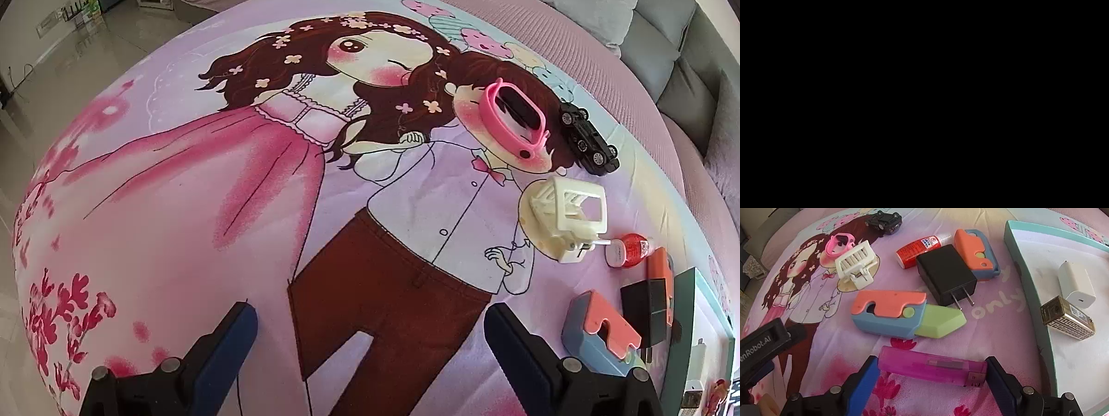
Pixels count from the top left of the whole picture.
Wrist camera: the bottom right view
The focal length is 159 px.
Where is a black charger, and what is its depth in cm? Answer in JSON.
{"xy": [945, 274], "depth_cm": 13.4}
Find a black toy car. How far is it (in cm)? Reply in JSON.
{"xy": [884, 220], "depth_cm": 19.5}
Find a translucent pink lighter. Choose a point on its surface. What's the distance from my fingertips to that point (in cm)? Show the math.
Where the fingertips would meet: pixel (931, 358), depth ≈ 12.9 cm
Translucent pink lighter: pixel (927, 367), depth ≈ 10.4 cm
Ahead = object depth - fingertip depth = 10.4 - 12.9 = -2.5 cm
Right of the fingertips ≈ -0.3 cm
Down from the fingertips ≈ 0.0 cm
Distance = sqrt(ahead^2 + right^2 + down^2) = sqrt((-2.5)^2 + (-0.3)^2 + 0.0^2) = 2.5 cm
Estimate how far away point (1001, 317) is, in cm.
13.4
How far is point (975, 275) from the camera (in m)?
0.148
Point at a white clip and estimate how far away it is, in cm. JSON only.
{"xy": [856, 264], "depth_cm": 16.0}
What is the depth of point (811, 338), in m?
0.145
